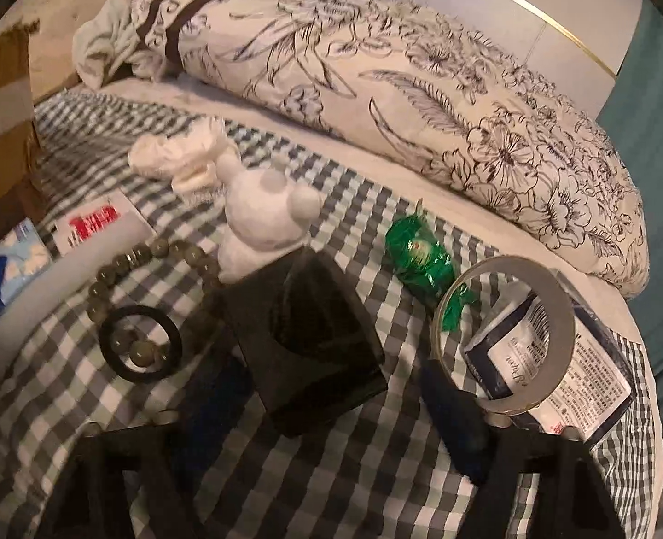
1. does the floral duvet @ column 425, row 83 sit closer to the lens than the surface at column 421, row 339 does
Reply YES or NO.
NO
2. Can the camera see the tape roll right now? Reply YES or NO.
YES
